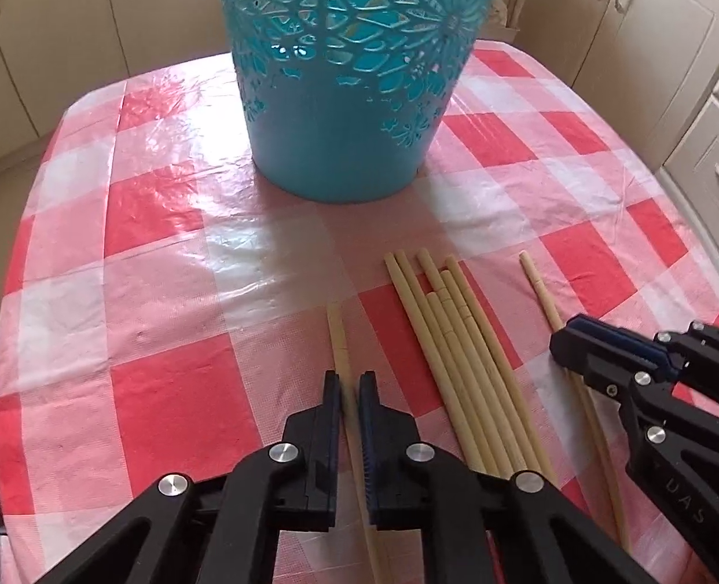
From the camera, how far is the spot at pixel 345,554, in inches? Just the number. 3.9
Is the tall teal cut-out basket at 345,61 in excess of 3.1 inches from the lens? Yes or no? Yes.
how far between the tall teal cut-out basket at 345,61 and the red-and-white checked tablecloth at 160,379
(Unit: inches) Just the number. 5.3
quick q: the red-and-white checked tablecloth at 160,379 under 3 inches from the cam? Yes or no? No.
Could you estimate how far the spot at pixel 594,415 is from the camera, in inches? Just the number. 5.2
